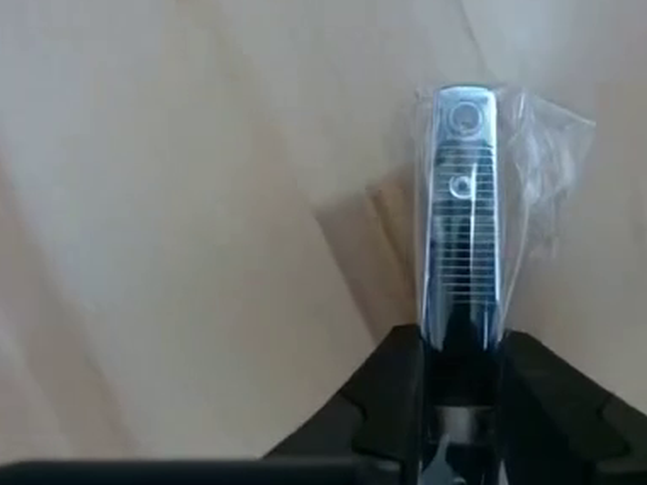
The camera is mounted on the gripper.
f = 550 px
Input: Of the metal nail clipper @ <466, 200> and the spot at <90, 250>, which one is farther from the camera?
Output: Farther: the spot at <90, 250>
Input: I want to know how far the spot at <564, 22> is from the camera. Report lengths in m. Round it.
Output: Its depth is about 0.10 meters.
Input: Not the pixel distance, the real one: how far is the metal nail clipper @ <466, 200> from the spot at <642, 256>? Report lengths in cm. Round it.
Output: Around 4 centimeters.
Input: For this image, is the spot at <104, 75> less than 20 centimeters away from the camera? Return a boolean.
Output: true
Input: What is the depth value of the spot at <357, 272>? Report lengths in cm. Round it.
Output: About 11 centimeters.
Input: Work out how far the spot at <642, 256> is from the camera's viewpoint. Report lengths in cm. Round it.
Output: 10 centimeters from the camera.
